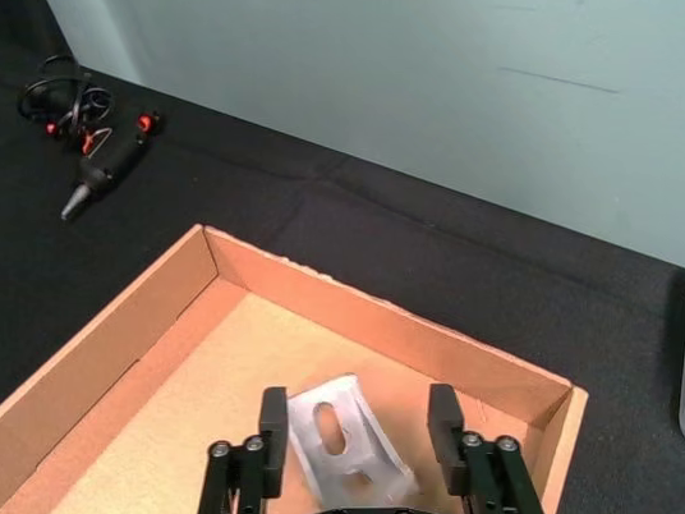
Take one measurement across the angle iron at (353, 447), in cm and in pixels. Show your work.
True size ≈ 3.6 cm
Opposite edges: (303, 472), (384, 432)
Size in pixels = √((384 - 303)² + (472 - 432)²) = 90 px
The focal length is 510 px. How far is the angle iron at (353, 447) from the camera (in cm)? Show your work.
Distance = focal length × true size / size in pixels = 510 × 3.6 / 90 = 20.4 cm
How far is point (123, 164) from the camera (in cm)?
37.1
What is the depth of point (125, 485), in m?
0.22
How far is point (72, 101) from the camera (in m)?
0.39
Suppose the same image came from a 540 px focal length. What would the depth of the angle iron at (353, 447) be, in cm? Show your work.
Distance = focal length × true size / size in pixels = 540 × 3.6 / 90 = 21.6 cm
